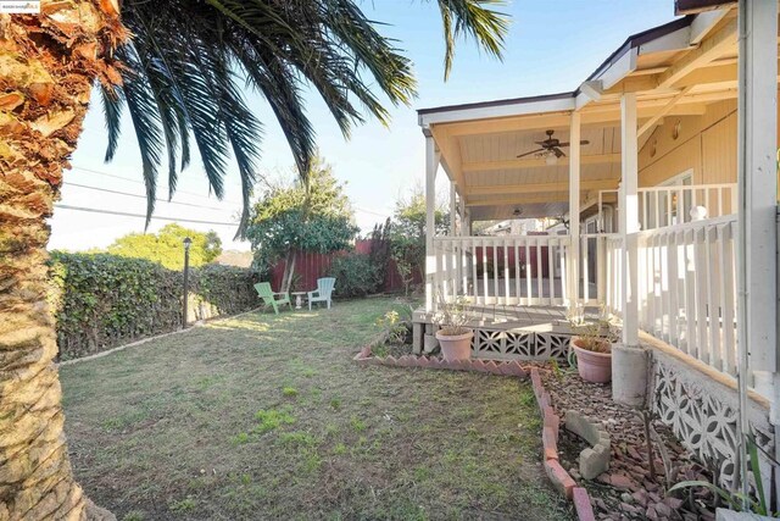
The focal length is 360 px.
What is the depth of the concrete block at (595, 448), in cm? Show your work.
Edges: (571, 409), (592, 479)
Real size ≈ 40.5 cm
Apparent size = √((592 − 571)² + (479 − 409)²) = 73 px
Distance from the camera = focal length × real size / apparent size = 360 × 40.5 / 73 = 199.7 cm
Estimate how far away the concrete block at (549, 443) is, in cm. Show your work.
Edges: (549, 428), (551, 459)
Real size ≈ 18.7 cm
Apparent size = √((551 − 549)² + (459 − 428)²) = 31 px
Distance from the camera = focal length × real size / apparent size = 360 × 18.7 / 31 = 217.2 cm
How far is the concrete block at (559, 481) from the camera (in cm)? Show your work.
Edges: (544, 460), (572, 495)
Real size ≈ 23.1 cm
Apparent size = √((572 − 544)² + (495 − 460)²) = 45 px
Distance from the camera = focal length × real size / apparent size = 360 × 23.1 / 45 = 184.8 cm
